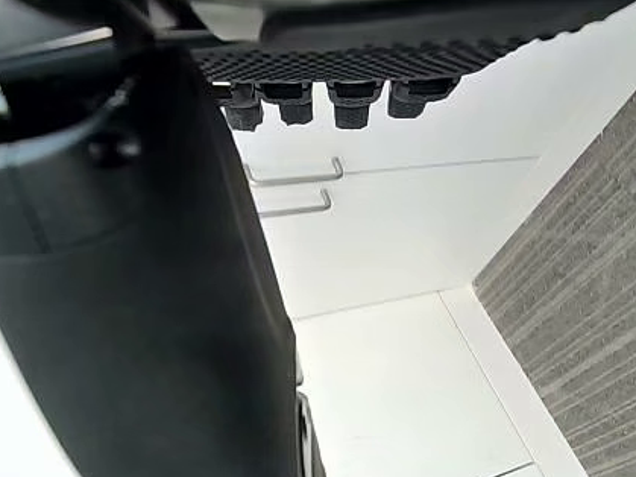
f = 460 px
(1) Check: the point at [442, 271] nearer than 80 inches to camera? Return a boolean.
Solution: True
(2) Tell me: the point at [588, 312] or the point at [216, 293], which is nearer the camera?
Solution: The point at [216, 293] is nearer the lens.
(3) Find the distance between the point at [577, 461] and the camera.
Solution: I'd say 36.0 inches.
